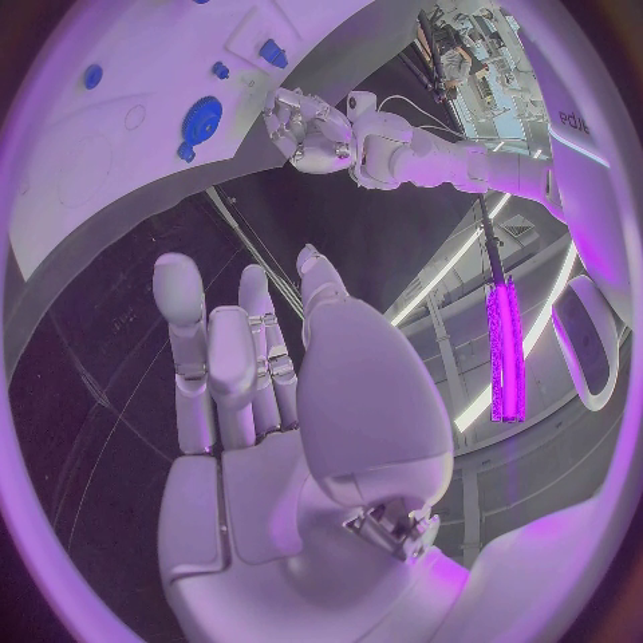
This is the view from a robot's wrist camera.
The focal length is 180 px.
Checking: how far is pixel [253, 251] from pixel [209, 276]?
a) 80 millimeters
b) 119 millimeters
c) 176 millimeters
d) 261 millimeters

d

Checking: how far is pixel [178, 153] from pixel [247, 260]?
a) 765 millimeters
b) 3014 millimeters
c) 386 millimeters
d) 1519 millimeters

a

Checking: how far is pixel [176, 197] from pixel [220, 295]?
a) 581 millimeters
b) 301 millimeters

a

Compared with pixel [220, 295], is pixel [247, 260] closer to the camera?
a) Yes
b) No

b

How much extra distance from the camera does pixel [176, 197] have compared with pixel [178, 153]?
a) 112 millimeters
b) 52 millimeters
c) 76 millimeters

c

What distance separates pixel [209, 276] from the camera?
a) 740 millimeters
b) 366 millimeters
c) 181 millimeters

a

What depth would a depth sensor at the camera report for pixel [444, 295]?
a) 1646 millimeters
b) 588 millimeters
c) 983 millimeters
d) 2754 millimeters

d

